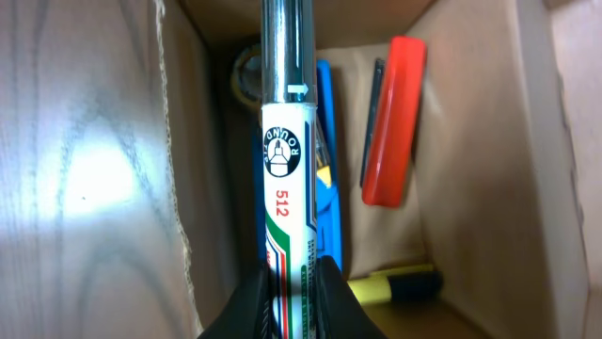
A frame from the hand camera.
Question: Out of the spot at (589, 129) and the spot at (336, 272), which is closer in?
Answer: spot at (336, 272)

